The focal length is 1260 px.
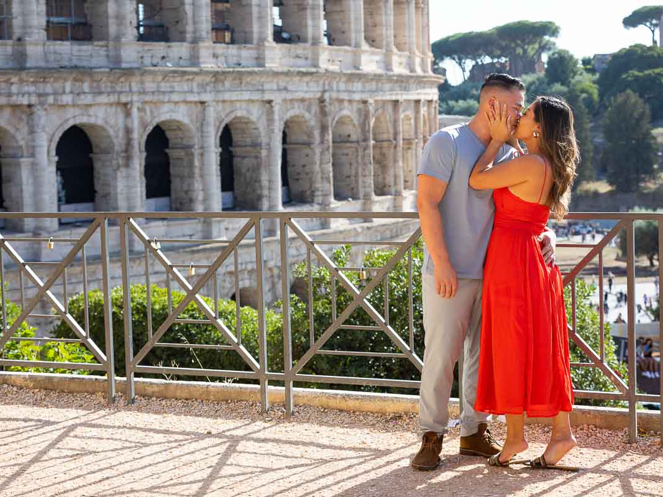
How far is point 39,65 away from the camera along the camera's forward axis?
2675 centimetres

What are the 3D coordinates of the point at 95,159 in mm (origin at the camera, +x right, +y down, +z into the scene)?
(-5470, -2066, 29217)

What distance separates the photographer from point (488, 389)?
608 centimetres

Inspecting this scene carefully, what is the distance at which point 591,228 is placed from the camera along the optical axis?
6923cm

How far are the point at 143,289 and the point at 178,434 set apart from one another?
12.1 meters

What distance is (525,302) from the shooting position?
19.7ft

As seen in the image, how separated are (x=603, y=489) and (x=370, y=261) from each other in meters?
11.7

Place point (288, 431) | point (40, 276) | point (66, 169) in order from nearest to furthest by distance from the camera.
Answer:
point (288, 431) < point (40, 276) < point (66, 169)

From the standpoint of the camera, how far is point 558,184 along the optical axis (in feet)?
19.7

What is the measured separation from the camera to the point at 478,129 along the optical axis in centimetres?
618

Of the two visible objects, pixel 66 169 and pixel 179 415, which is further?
pixel 66 169

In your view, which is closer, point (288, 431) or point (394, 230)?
point (288, 431)

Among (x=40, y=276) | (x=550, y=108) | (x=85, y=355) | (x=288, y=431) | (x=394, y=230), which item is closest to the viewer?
(x=550, y=108)

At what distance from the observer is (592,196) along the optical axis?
7943 cm

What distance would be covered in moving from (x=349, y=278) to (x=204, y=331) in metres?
2.39

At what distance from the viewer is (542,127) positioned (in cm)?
596

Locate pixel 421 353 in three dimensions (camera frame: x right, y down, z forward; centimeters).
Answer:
(107, 125, 1502)

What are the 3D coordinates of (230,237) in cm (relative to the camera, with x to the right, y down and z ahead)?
(-247, -28, 3096)

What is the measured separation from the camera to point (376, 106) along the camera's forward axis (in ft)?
121

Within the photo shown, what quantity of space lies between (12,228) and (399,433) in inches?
811

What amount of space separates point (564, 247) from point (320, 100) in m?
26.7

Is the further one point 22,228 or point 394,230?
point 394,230

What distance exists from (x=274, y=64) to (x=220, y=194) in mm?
3689
